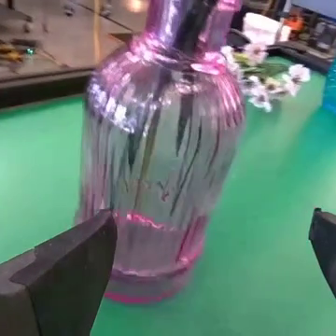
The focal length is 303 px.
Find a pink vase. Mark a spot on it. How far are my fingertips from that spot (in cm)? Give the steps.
Where the fingertips would meet: pixel (217, 223), depth ≈ 11.0 cm
Pink vase: pixel (159, 148), depth ≈ 10.8 cm
Ahead = object depth - fingertip depth = 10.8 - 11.0 = -0.2 cm
Right of the fingertips ≈ -2.1 cm
Down from the fingertips ≈ -2.7 cm
Total distance = sqrt(ahead^2 + right^2 + down^2) = sqrt((-0.2)^2 + (-2.1)^2 + (-2.7)^2) = 3.4 cm
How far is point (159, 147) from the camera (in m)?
0.107
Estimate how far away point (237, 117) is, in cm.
11.8
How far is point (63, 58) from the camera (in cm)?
249.6
